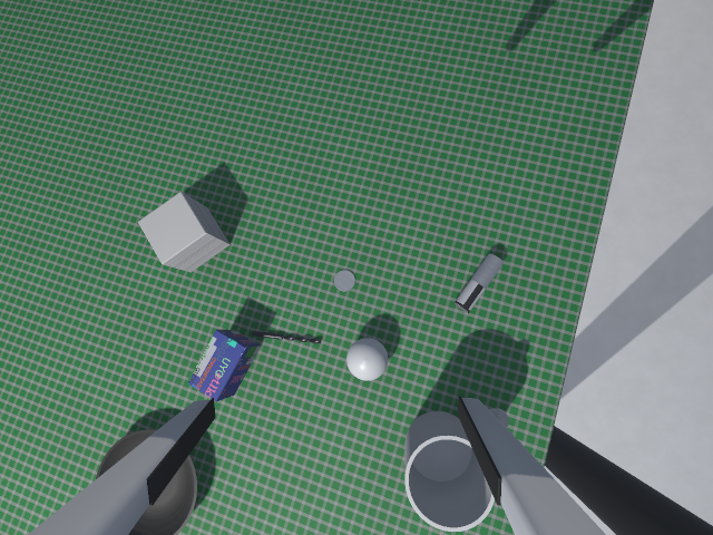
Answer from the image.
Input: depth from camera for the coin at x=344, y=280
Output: ~17.1 in.
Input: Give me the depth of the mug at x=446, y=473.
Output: ~15.3 in.
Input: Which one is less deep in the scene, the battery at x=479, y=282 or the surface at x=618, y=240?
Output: The battery at x=479, y=282.
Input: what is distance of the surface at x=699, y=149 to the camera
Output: ~51.0 in.
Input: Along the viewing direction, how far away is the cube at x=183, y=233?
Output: ~16.1 in.
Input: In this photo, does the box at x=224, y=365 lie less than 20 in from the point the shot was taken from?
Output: Yes.
